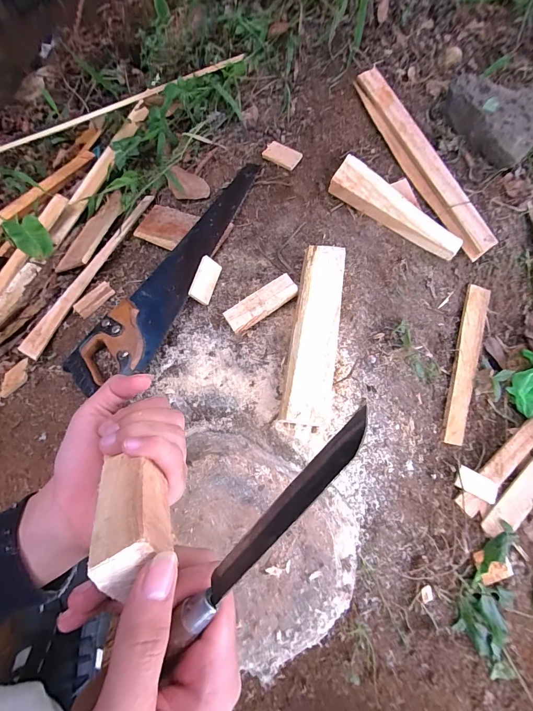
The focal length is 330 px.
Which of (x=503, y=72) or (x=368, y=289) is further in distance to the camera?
(x=503, y=72)

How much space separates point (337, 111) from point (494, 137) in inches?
11.07

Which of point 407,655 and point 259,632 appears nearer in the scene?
point 259,632

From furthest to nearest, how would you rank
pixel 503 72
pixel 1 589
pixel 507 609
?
pixel 503 72 → pixel 507 609 → pixel 1 589

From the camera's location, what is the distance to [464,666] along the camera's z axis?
0.520m

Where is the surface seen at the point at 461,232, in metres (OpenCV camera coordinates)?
(0.342, -0.215, 0.585)

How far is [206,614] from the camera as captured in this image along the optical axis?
0.498 ft

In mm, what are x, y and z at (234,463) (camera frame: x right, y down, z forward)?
(-31, 106, 325)

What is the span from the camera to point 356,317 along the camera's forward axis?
545 mm

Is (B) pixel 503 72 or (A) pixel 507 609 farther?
(B) pixel 503 72

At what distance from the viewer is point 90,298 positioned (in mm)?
599

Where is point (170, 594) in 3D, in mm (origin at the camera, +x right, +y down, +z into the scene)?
(-43, 107, 150)

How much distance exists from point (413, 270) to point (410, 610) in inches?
21.31

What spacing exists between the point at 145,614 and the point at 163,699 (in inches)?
1.46

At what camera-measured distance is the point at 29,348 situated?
586 mm

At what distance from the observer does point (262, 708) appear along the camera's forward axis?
45.3cm

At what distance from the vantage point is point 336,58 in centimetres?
64.2

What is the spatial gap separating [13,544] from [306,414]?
1.068 feet

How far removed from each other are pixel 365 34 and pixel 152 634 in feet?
2.987

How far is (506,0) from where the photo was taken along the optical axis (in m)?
0.639

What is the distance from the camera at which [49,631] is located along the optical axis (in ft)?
1.268

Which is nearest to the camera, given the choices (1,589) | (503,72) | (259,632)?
(1,589)

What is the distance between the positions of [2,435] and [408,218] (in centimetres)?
74.1
